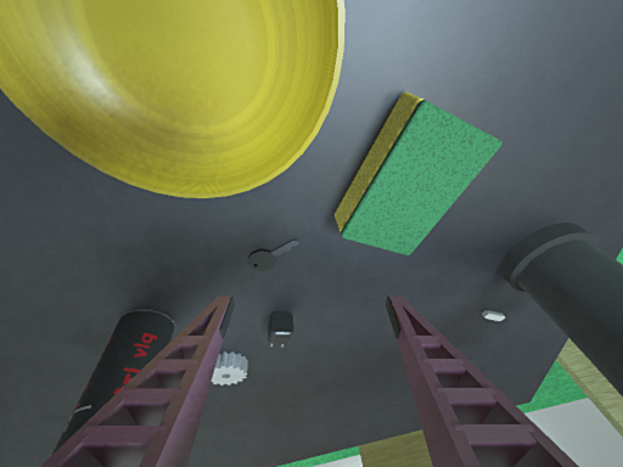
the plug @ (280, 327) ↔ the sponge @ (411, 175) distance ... 206 millimetres
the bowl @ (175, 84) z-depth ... 154 millimetres
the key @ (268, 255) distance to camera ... 246 millimetres
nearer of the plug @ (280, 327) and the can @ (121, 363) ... The can
